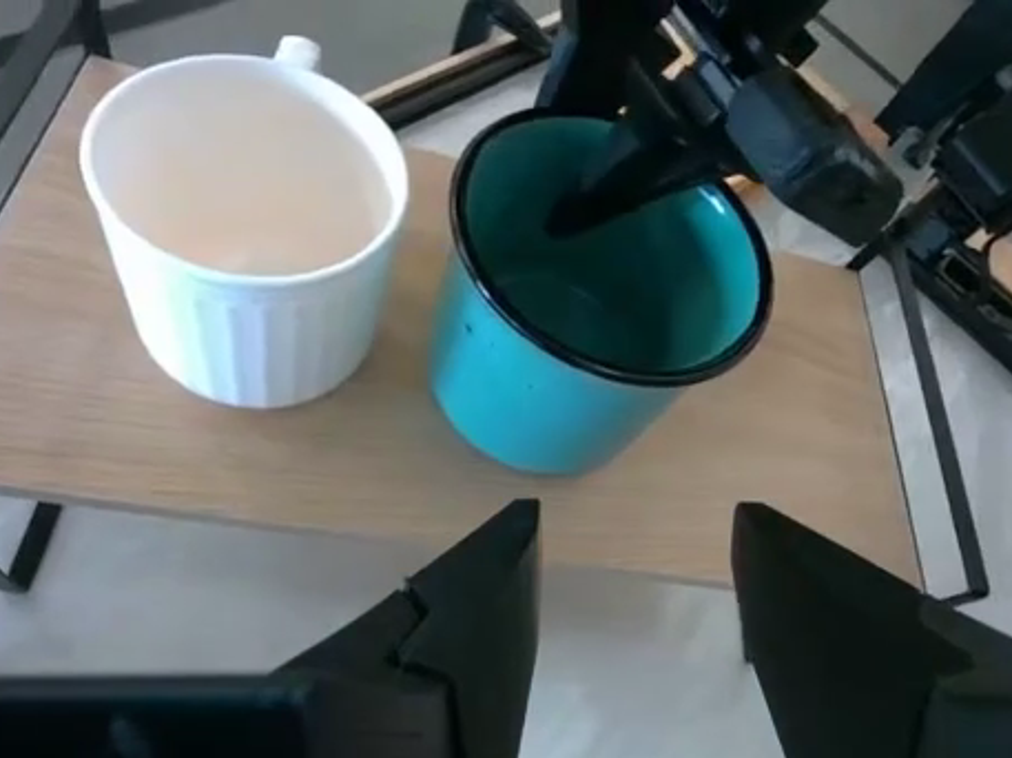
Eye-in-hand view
Is the breadth of the white mug at <255, 222> smaller than 3.5 cm?
No.
Depth-wise, the teal mug at <603, 300> or the white mug at <255, 222>: which comes first?
The white mug.
